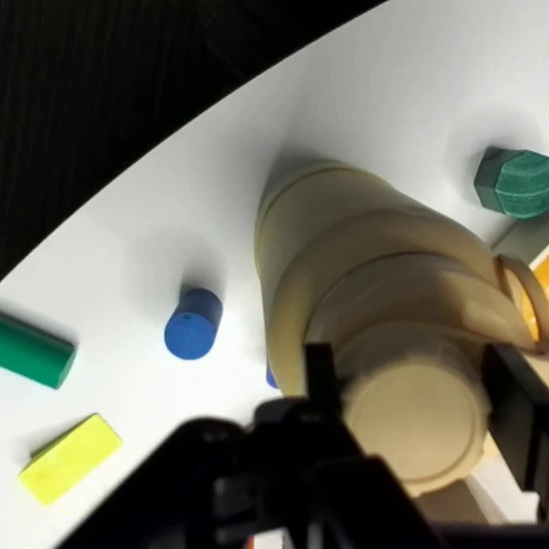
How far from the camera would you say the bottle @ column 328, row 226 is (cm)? 23.3 cm.
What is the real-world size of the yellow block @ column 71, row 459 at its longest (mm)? 68 mm.
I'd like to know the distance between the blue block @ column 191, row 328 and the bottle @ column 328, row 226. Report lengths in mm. 157 mm.
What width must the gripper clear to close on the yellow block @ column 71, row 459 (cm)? 3.3 cm.
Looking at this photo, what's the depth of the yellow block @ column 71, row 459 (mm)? 435 mm.
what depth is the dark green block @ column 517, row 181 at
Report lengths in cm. 37.0 cm.
